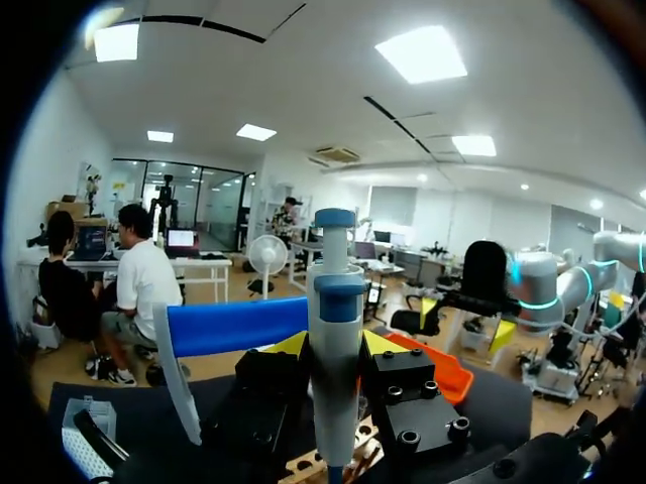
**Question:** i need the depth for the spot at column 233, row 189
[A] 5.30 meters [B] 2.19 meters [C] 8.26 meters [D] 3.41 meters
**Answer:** A

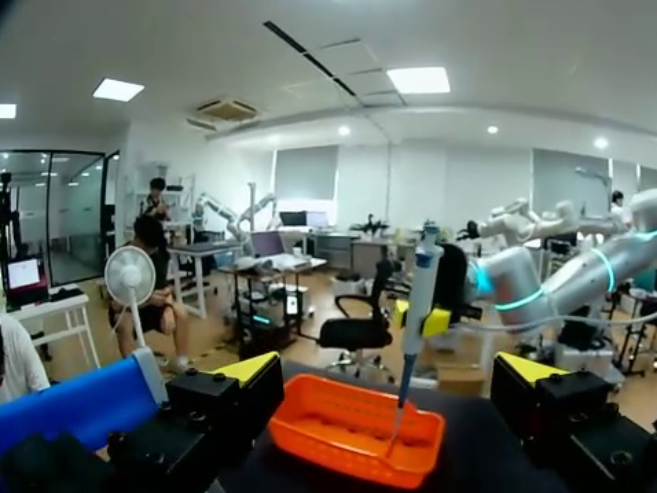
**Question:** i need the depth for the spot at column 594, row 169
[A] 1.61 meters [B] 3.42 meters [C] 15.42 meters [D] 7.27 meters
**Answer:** B

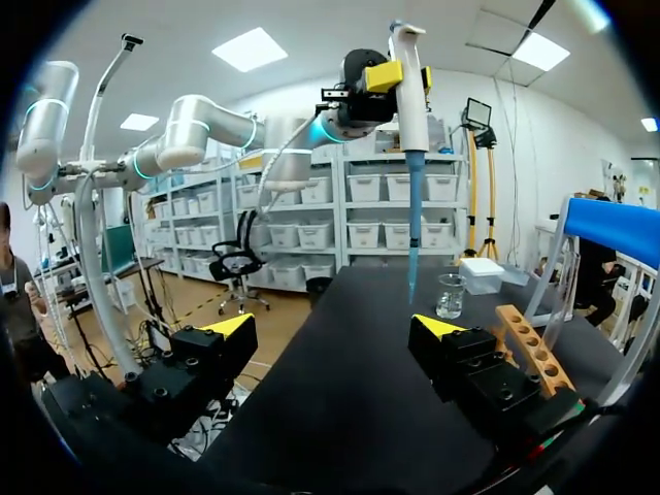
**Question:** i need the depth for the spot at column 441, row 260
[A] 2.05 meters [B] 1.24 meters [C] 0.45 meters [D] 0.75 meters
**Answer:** A

